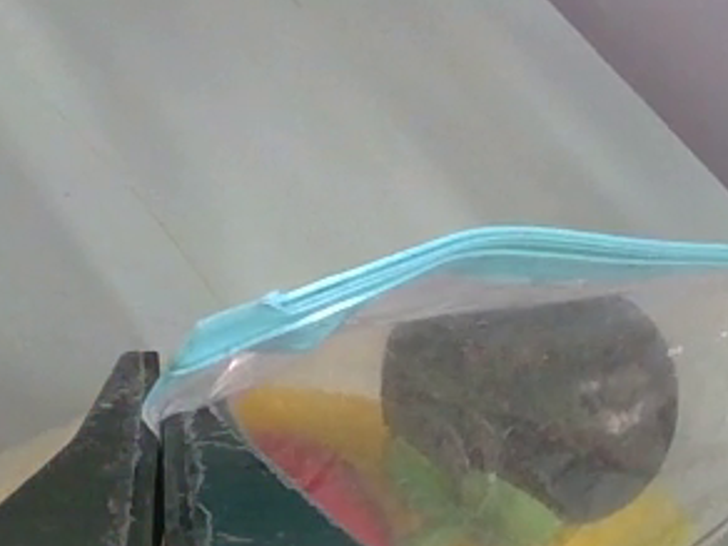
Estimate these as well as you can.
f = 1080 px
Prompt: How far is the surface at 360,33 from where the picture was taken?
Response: 64.4 centimetres from the camera.

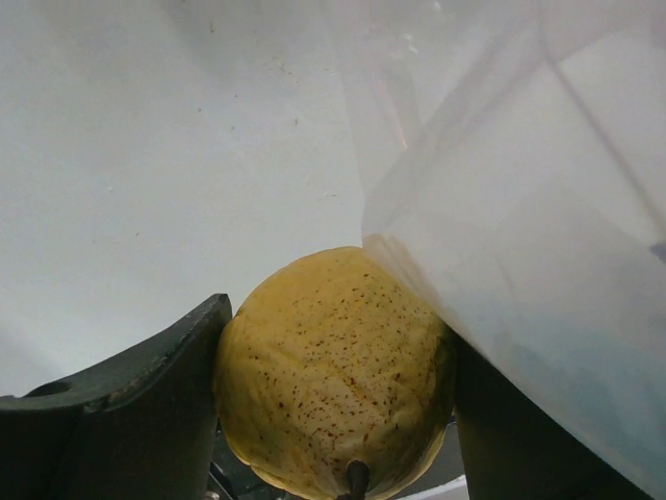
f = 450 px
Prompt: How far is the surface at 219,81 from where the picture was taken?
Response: 24.2 centimetres from the camera.

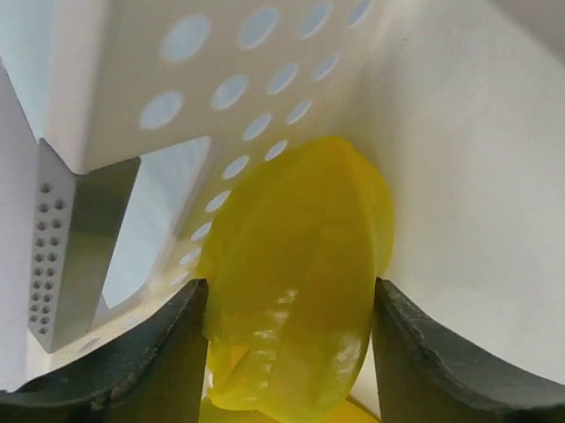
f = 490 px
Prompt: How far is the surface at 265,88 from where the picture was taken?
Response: 10.1 centimetres from the camera.

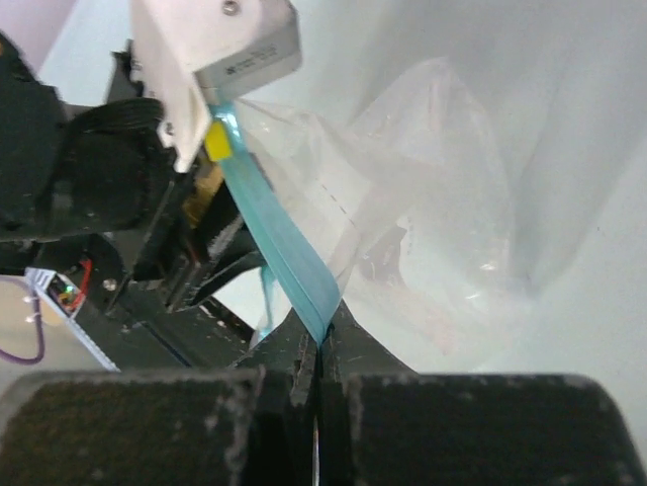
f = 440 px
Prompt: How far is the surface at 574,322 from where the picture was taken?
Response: 32.7 centimetres from the camera.

